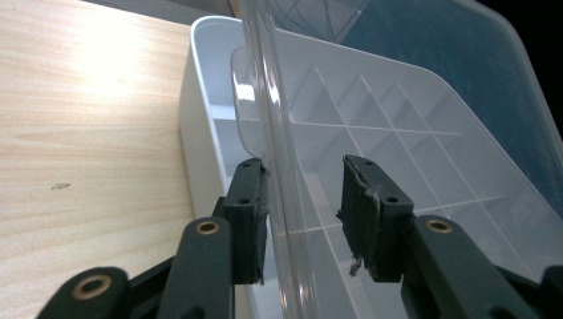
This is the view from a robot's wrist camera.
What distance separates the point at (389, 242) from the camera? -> Its depth is about 2.9 inches.
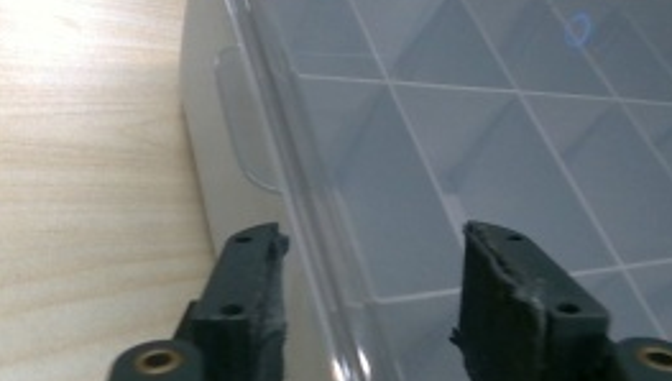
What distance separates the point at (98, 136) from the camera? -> Its depth is about 8.3 inches.
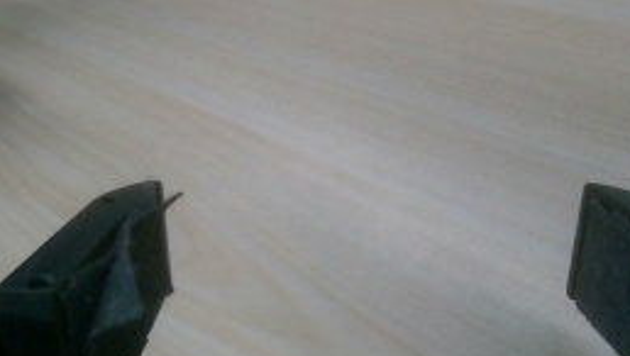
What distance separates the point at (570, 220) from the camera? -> Its depth is about 5.6 inches.
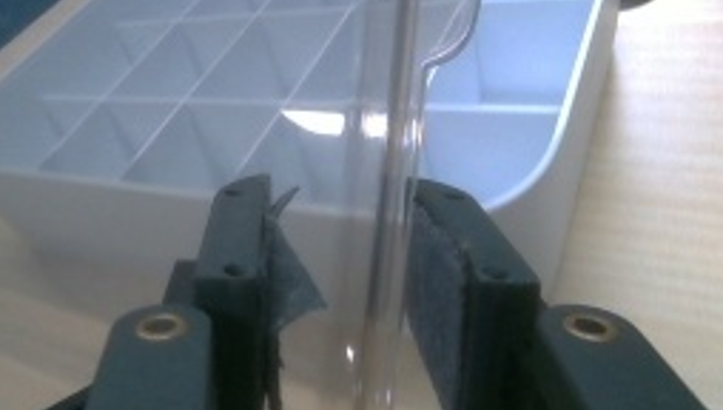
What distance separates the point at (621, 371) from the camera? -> Its depth is about 2.7 inches.
